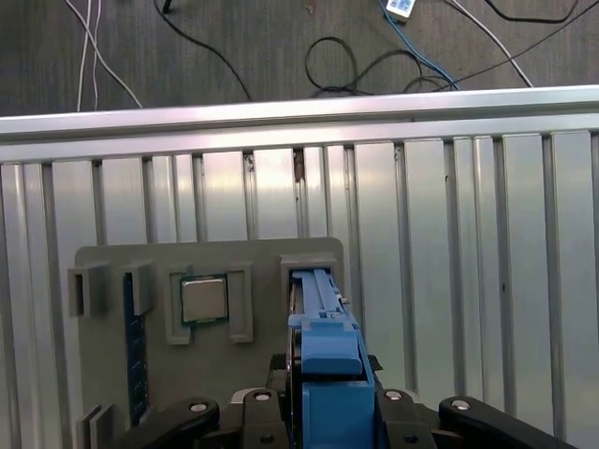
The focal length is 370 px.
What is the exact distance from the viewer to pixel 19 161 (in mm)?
291

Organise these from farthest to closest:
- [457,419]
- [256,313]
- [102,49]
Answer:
[102,49] → [256,313] → [457,419]

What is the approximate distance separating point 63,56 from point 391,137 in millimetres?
1239

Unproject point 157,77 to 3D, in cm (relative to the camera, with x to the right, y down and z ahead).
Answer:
(-42.7, -46.4, 113.0)

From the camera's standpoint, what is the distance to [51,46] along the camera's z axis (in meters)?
1.127

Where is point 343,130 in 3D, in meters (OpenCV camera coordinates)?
(0.037, -0.078, 0.294)

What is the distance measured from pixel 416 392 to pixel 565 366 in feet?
0.407

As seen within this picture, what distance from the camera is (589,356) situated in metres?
0.299

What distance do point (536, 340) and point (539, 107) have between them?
7.41 inches

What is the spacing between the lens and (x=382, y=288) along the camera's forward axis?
0.973ft

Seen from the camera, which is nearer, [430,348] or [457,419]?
[457,419]

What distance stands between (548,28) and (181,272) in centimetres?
140.9

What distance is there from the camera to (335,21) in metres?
1.129

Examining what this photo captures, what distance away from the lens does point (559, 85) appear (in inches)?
45.66

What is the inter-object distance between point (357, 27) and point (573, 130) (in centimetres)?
99.5

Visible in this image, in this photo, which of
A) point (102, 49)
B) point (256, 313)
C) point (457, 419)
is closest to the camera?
point (457, 419)

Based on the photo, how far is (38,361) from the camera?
0.294 metres

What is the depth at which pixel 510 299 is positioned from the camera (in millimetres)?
299

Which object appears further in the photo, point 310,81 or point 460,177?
point 310,81

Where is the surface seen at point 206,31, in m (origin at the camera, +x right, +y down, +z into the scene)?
(-0.278, -0.604, 1.126)

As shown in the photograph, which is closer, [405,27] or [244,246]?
[244,246]

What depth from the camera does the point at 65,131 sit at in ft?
0.952

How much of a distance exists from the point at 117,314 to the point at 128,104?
1030mm
